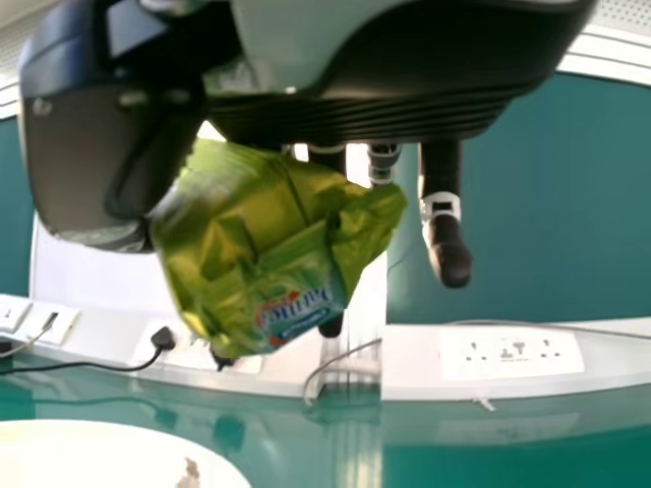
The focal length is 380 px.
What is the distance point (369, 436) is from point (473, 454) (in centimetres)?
11.6

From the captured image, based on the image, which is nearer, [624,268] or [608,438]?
[608,438]

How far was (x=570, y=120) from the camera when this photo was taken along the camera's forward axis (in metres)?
0.593

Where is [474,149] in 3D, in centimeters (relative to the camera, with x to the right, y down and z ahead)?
(21.2, -15.8, 61.0)

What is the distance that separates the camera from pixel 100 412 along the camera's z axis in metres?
0.405

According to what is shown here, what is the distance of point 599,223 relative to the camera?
57.1cm

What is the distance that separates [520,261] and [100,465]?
609 mm

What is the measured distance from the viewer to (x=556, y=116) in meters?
0.597

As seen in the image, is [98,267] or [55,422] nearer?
[55,422]

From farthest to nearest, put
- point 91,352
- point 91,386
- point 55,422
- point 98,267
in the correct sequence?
point 98,267, point 91,352, point 91,386, point 55,422

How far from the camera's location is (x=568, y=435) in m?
0.369

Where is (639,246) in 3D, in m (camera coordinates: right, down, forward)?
(0.510, 0.004, 0.558)

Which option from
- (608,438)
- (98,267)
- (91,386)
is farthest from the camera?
(98,267)

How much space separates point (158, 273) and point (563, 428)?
2.206 ft

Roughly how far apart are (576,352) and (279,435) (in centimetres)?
43.1

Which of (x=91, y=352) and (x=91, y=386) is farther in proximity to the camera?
(x=91, y=352)

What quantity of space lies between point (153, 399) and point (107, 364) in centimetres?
14.2

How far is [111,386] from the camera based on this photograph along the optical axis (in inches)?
18.93

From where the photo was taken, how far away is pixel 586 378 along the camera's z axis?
467 mm

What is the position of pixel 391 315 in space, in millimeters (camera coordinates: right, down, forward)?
(69, 114, 603)

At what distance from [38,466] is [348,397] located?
0.388 m

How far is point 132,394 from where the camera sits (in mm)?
467

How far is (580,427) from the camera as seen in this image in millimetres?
379
